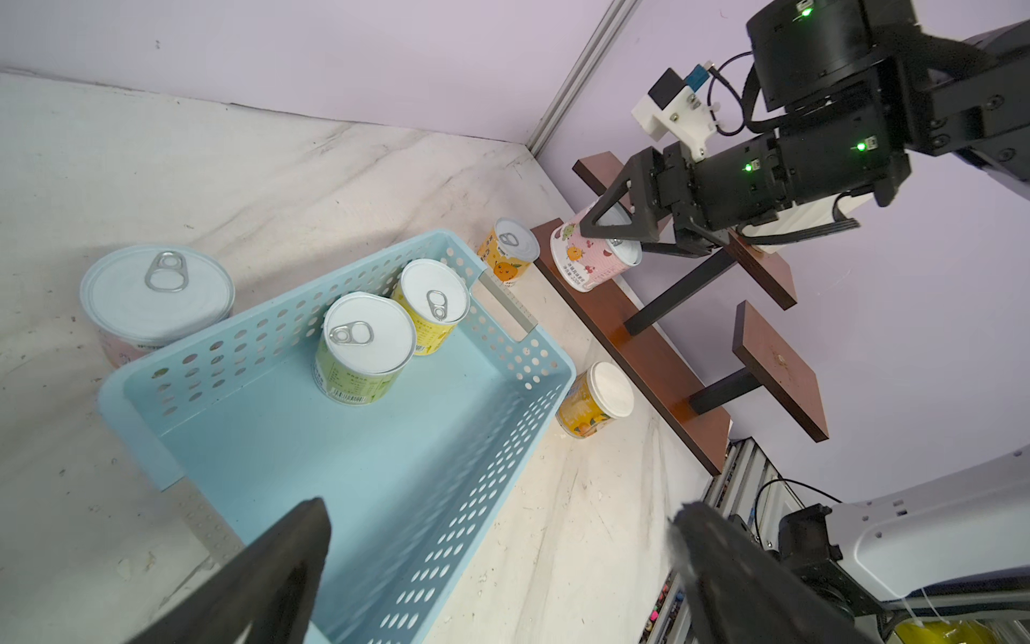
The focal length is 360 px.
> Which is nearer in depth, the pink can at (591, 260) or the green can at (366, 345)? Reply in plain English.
Weighing the pink can at (591, 260) against the green can at (366, 345) for camera distance, the nearer is the green can.
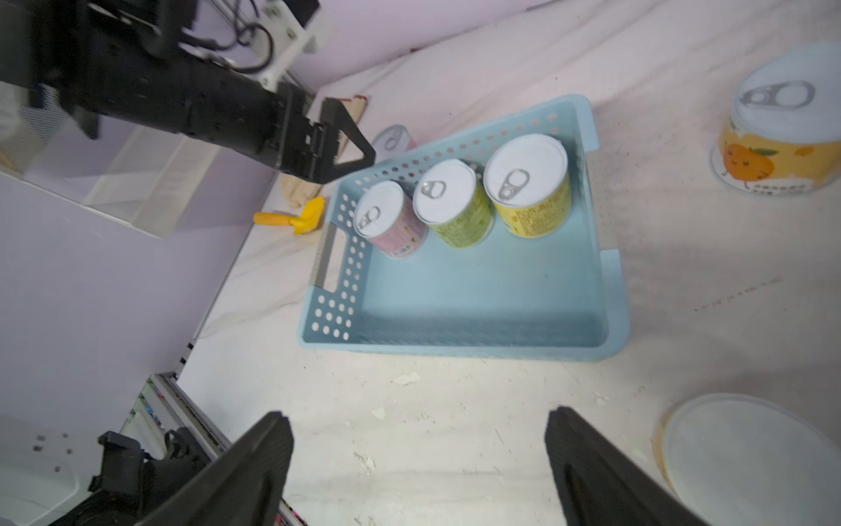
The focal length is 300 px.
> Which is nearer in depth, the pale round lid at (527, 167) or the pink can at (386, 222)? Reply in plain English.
Weighing the pale round lid at (527, 167) against the pink can at (386, 222) for camera distance, the nearer is the pale round lid.
